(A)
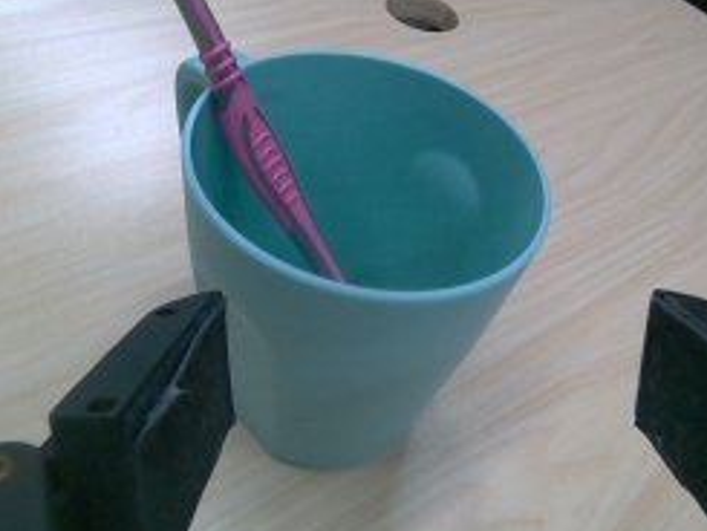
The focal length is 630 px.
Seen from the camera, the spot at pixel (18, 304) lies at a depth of 8.7 in.
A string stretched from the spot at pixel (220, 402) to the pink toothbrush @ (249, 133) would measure 3.2 in.
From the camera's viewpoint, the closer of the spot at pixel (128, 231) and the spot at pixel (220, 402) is the spot at pixel (220, 402).
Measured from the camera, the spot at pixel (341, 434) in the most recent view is 6.9 in away.
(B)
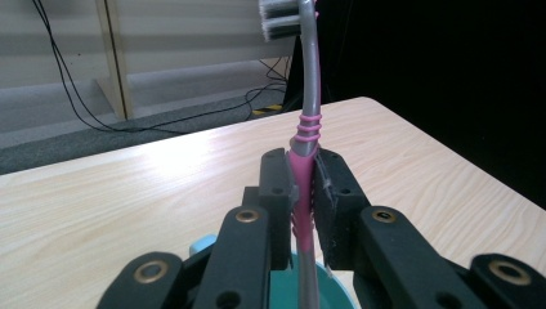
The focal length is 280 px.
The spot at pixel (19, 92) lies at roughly 54.1 in from the camera.
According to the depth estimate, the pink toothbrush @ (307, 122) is 3.8 in from the camera.
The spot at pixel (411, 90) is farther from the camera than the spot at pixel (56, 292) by 29.8 in.
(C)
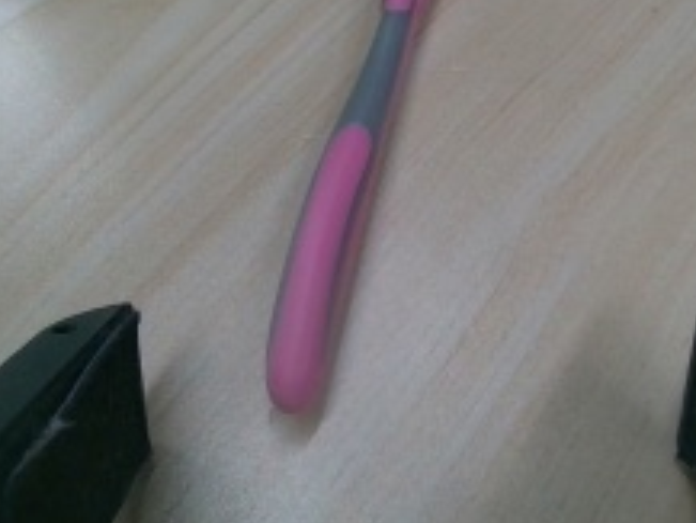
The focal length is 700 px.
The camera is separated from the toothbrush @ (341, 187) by 4.4 in.
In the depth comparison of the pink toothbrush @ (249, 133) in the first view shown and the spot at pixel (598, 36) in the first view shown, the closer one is the pink toothbrush @ (249, 133) in the first view shown.
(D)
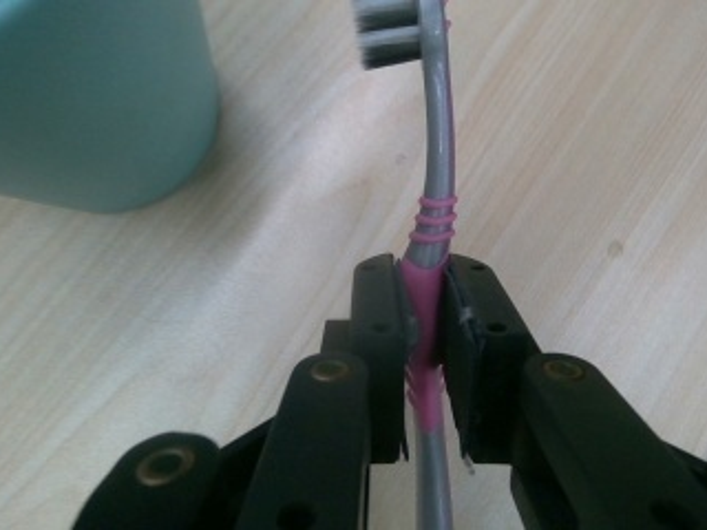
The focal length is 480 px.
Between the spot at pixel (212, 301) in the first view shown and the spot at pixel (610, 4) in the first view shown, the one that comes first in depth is the spot at pixel (212, 301) in the first view shown.
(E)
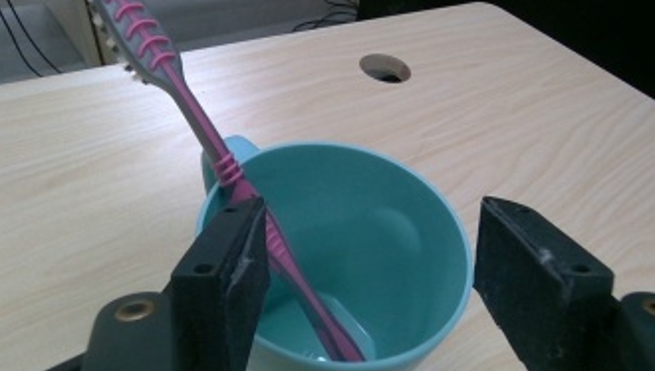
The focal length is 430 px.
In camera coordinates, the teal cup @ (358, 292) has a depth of 8.3 in.
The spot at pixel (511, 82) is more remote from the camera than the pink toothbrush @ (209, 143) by 11.8 in.
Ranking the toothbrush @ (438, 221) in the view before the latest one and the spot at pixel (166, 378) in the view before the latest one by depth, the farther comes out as the spot at pixel (166, 378) in the view before the latest one.
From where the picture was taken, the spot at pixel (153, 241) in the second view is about 10.3 in away.
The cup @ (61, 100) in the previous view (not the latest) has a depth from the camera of 3.1 in.
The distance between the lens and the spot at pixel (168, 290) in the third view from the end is 4.6 in.
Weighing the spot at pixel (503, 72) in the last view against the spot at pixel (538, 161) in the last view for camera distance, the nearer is the spot at pixel (538, 161) in the last view.
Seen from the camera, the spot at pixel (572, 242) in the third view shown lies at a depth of 4.8 in.
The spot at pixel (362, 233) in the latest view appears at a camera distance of 7.4 in.
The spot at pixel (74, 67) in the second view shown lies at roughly 45.5 in from the camera.
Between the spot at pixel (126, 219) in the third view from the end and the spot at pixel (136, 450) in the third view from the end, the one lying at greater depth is the spot at pixel (126, 219) in the third view from the end.
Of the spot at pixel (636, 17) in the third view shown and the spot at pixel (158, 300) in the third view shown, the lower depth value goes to the spot at pixel (158, 300) in the third view shown.
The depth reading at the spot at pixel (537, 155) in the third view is 5.2 in.
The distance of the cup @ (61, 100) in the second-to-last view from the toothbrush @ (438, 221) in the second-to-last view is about 2.7 in.
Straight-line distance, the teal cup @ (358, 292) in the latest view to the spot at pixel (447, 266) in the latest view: 2.8 in.
